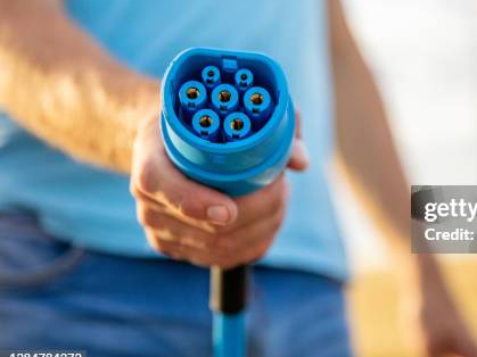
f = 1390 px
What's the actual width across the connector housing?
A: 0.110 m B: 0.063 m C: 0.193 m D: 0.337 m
B
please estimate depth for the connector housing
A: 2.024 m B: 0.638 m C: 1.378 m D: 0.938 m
B
